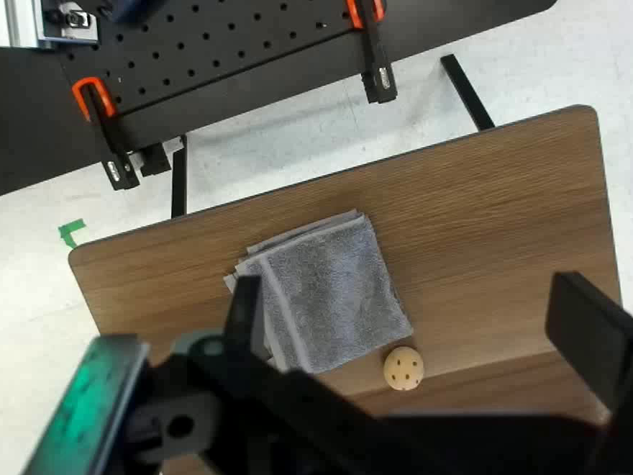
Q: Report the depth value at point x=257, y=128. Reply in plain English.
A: Relative to the camera, point x=257, y=128 sits at a depth of 1.32 m.
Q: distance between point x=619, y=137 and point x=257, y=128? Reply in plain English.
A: As the crow flies, point x=619, y=137 to point x=257, y=128 is 0.91 m.
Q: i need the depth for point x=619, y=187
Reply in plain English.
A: In this image, the depth of point x=619, y=187 is roughly 1.36 m.
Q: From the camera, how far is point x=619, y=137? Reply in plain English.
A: The camera's distance to point x=619, y=137 comes out to 1.32 m.
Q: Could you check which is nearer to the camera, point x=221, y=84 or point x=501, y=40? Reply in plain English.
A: Of point x=501, y=40 and point x=221, y=84, the one nearer the lens is point x=221, y=84.
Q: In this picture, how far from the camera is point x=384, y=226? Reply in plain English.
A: Looking through the camera, point x=384, y=226 is about 0.62 m away.
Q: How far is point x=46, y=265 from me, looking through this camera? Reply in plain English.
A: The camera's distance to point x=46, y=265 comes out to 1.41 m.
